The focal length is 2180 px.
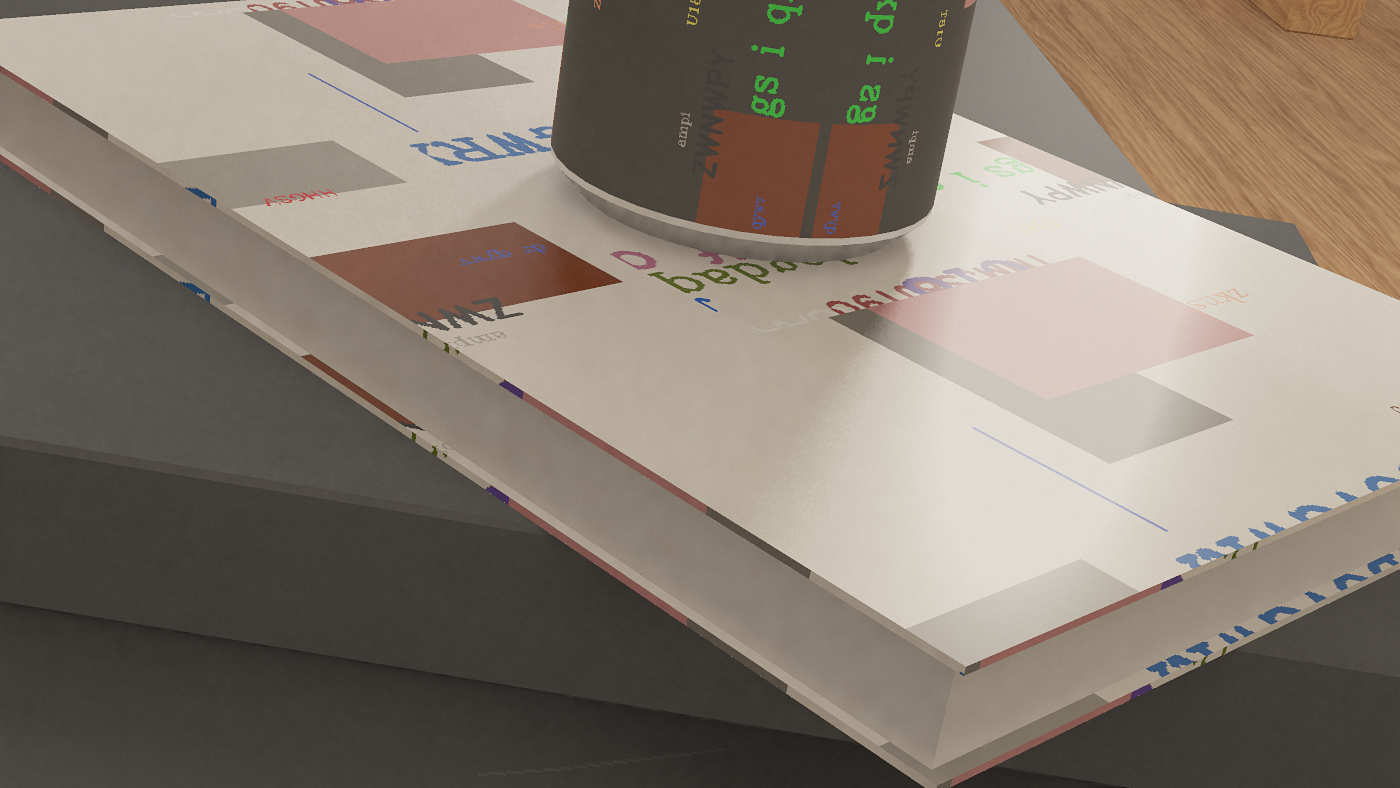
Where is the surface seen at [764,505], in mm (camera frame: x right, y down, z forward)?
(6, 11, 218)

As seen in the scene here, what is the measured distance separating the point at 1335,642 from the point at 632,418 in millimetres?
82

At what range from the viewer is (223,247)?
0.901ft

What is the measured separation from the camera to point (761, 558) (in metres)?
0.21

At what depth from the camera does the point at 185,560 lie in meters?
0.24

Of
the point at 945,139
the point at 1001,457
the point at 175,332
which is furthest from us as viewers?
the point at 945,139

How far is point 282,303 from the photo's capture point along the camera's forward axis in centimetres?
26.7

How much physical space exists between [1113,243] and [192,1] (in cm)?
24.2

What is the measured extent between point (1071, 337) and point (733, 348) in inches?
1.85

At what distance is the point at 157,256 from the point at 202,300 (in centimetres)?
1.3

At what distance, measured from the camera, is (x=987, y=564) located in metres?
0.21

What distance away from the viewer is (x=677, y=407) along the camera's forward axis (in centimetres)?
23.6

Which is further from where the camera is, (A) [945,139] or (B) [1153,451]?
(A) [945,139]

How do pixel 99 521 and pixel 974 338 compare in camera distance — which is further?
pixel 974 338

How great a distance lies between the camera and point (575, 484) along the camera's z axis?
233mm

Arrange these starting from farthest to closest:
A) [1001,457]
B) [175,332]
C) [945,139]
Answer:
[945,139], [175,332], [1001,457]

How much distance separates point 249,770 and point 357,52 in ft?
0.47

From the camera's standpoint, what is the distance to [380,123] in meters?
0.31

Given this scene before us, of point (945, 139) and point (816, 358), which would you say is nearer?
point (816, 358)

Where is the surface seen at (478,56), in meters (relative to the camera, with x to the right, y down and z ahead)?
(-0.035, -0.053, 0.344)

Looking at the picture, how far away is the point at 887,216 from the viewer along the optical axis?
28.2cm

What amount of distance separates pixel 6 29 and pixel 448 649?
0.13 meters

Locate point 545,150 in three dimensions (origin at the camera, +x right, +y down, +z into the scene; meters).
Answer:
(-0.022, -0.034, 0.308)
